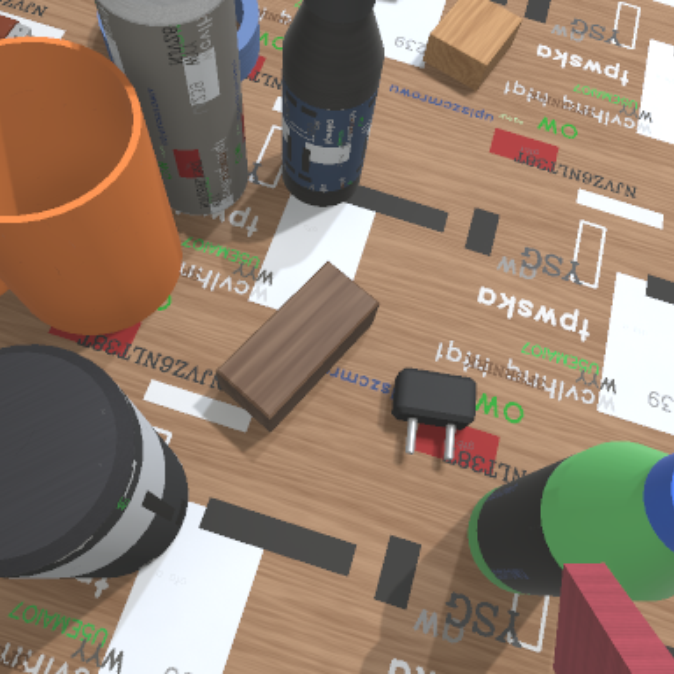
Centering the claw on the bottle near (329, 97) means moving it 0.5 inches right and 4.3 inches up.
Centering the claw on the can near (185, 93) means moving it 1.9 inches left and 4.2 inches up.
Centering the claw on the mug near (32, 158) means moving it 5.2 inches left and 3.3 inches up.
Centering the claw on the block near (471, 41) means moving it 4.0 inches right and 6.1 inches up.
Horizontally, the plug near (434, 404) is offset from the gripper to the right.
